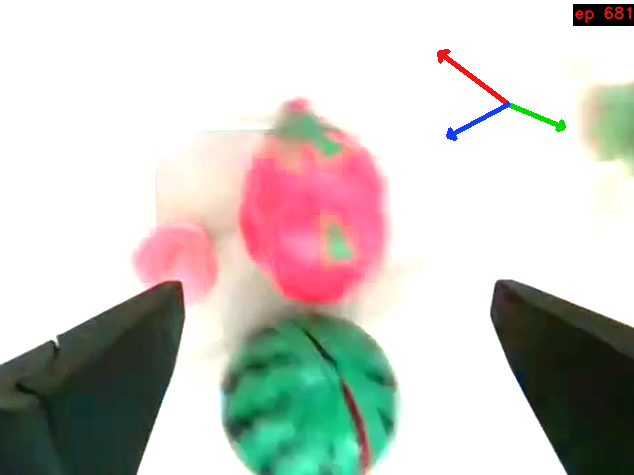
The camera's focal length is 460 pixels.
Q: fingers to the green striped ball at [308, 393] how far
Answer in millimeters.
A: About 49 millimeters.
